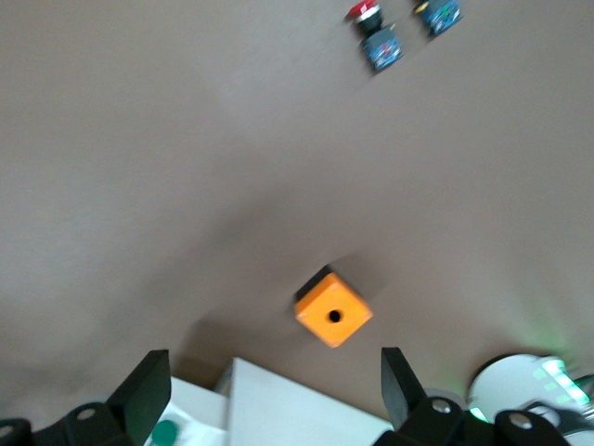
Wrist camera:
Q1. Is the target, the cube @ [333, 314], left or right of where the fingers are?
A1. I'd say right.

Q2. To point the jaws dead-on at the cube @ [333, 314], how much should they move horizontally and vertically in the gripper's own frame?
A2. You'd move 63mm right and 107mm down.

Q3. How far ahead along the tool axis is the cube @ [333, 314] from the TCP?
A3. 333mm more.

